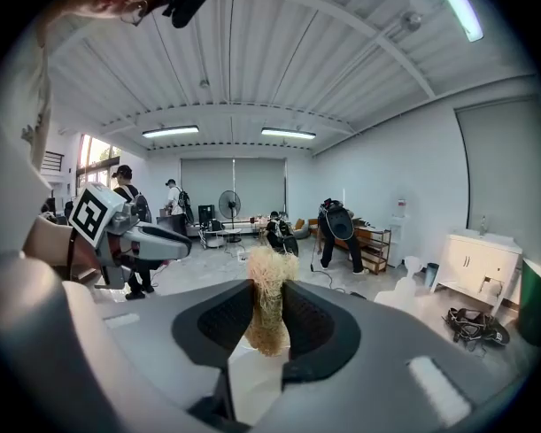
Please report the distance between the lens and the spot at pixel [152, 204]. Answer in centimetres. ~331.8 centimetres
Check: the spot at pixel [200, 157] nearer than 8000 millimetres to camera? yep
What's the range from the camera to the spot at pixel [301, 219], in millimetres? ~3885 millimetres
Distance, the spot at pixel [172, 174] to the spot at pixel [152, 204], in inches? ~44.0 inches
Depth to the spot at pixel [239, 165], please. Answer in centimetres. ~377.8 centimetres
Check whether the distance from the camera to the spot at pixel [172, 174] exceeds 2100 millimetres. yep
